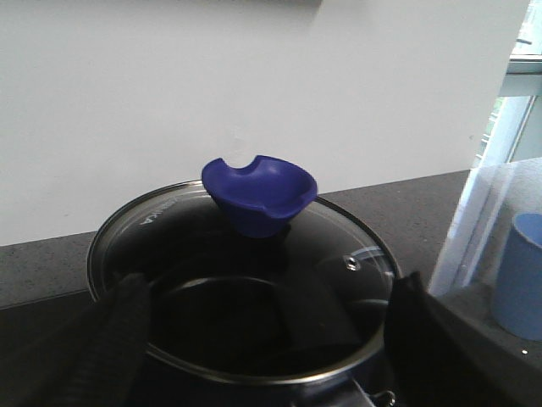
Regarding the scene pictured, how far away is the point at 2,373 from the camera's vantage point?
66 millimetres

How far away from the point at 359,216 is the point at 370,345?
0.389 m

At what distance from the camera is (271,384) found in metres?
0.167

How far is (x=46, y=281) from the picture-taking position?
396 mm

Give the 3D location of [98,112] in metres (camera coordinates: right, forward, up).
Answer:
(-0.172, 0.419, 0.074)

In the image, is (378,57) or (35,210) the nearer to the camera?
(35,210)

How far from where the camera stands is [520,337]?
1.355 ft

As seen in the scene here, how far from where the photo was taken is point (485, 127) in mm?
744

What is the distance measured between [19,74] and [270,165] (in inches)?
10.81

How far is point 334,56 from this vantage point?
0.524 metres

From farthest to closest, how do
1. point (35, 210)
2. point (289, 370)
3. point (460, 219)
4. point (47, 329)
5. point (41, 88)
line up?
point (460, 219) > point (35, 210) > point (41, 88) > point (47, 329) > point (289, 370)

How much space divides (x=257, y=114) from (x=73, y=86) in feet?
0.664

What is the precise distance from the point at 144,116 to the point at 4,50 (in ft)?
0.433

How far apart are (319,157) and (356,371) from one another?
1.398 ft

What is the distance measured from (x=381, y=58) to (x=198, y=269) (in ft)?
1.408

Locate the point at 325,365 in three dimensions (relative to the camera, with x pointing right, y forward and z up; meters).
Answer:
(0.023, 0.179, -0.076)

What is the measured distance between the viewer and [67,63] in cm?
38.6

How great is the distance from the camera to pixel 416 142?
2.204 feet

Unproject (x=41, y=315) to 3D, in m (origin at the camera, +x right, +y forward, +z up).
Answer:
(-0.198, 0.362, -0.110)

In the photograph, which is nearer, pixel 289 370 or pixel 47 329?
pixel 289 370

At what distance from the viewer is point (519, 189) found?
722mm

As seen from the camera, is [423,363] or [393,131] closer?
[423,363]

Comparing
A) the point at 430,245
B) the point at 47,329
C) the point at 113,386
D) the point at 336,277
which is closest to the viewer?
the point at 113,386
